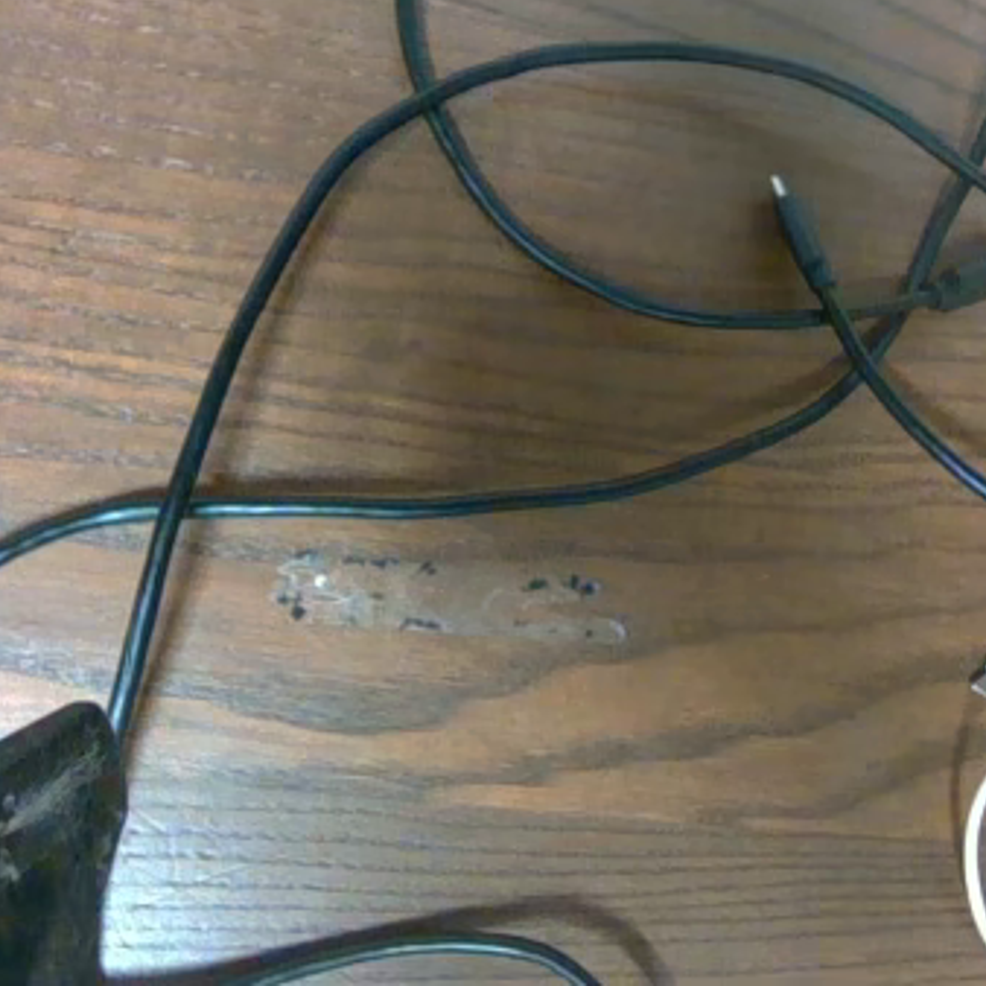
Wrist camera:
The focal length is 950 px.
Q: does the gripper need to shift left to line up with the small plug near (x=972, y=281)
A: No
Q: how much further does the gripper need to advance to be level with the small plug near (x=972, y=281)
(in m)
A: 0.182 m
